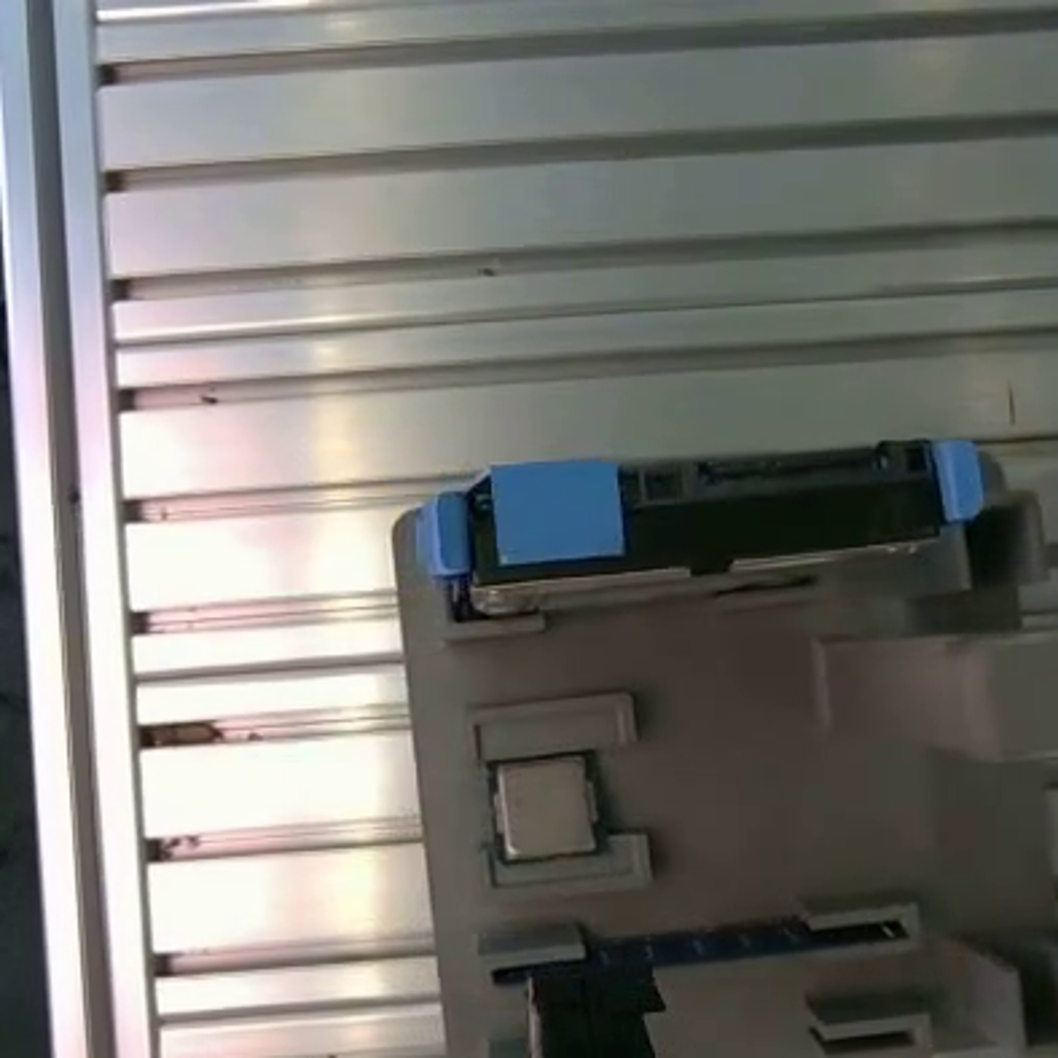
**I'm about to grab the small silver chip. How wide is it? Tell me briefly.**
Width-wise, the small silver chip comes in at 3.3 centimetres.

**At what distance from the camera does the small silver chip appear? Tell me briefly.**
The small silver chip sits 35.8 centimetres from the camera.

